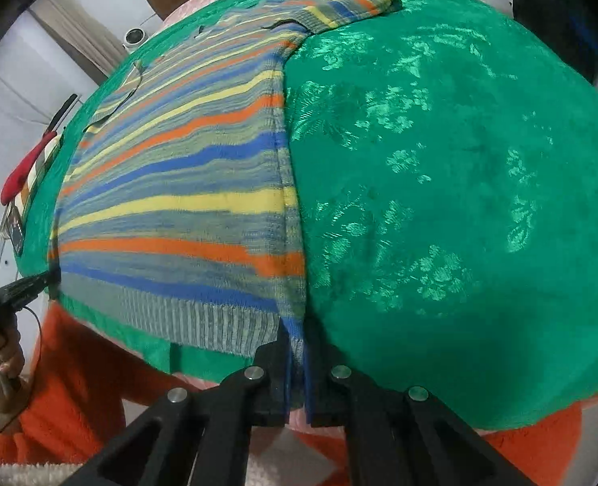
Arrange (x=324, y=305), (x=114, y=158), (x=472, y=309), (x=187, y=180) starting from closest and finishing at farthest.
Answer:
(x=472, y=309) → (x=324, y=305) → (x=187, y=180) → (x=114, y=158)

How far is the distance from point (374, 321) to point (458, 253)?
0.040m

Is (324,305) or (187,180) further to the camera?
(187,180)

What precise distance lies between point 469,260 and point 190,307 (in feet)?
0.385

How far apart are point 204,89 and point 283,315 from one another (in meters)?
0.169

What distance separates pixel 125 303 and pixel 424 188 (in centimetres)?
17.0

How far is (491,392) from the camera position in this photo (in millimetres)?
62

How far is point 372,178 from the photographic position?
3.72 inches

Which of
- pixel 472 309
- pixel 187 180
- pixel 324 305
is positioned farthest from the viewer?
pixel 187 180

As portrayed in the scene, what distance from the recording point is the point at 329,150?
0.105 metres

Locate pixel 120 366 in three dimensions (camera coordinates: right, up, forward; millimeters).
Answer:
(-299, -198, 297)

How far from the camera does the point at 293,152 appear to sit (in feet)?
0.360

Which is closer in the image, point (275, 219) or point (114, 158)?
point (275, 219)

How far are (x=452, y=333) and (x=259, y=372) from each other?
6.9cm

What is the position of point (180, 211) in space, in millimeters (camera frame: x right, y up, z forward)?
(-61, 17, 118)

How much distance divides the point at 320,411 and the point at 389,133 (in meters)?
0.111

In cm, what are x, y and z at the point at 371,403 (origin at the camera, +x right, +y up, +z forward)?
(2.1, -4.6, 5.9)

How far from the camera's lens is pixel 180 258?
0.112 metres

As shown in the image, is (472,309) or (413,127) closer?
(472,309)

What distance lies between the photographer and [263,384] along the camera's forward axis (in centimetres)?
7.0

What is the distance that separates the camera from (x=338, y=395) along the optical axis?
0.067m

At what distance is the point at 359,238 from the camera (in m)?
0.090

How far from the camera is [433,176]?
0.086 meters
